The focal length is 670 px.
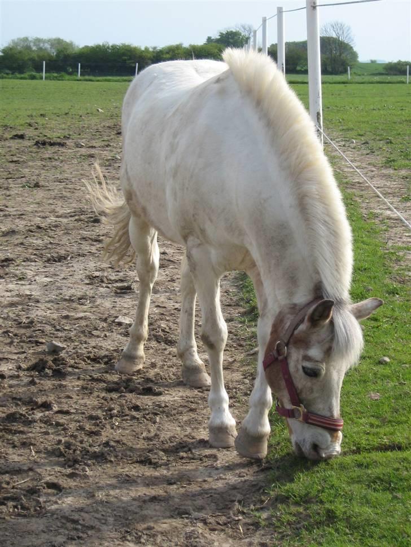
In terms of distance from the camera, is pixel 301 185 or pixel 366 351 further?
pixel 366 351

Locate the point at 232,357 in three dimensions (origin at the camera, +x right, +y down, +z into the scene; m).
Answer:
(0.19, 0.59, 4.75)

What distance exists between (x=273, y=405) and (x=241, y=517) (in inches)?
44.2

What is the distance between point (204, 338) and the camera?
3.81 m

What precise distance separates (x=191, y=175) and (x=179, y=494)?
5.37 feet

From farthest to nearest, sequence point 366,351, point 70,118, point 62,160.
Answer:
point 70,118, point 62,160, point 366,351

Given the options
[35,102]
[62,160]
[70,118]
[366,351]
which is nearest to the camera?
[366,351]

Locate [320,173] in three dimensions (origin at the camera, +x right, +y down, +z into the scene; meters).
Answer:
(0.51, -0.45, 3.02)

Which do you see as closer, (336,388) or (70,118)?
(336,388)

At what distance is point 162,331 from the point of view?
17.5 feet

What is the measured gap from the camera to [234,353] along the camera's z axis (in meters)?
4.80

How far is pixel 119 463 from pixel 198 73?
2.97 metres

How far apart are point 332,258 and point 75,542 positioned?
163cm

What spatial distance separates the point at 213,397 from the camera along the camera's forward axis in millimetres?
3797

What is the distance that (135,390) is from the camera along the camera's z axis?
4.41 meters

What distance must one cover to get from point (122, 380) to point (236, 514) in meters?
1.72

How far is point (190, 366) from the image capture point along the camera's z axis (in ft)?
14.8

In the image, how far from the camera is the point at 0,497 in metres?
3.20

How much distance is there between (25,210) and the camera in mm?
8750

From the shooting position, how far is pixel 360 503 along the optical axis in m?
2.92

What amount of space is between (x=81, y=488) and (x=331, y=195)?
1844 millimetres

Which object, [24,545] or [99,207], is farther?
[99,207]

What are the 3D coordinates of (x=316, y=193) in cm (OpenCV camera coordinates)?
(49, -35, 295)
